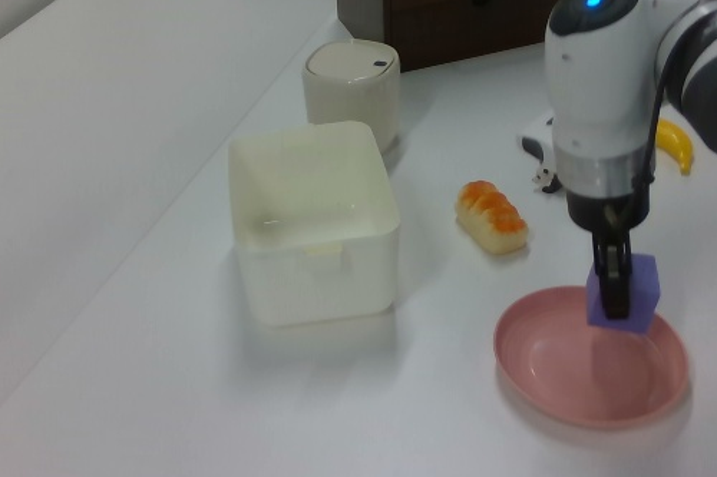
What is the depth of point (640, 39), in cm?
68.5
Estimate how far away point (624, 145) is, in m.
0.74
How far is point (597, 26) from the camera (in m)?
0.68
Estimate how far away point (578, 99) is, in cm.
71.4
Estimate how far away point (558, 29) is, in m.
0.70
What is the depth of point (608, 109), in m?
0.71
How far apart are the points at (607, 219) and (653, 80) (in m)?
0.14
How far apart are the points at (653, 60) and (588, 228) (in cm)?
17.6
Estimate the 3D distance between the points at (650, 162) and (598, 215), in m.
0.07
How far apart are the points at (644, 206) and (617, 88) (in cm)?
15.6
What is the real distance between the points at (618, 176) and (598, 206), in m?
0.04
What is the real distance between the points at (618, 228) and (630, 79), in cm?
16.7
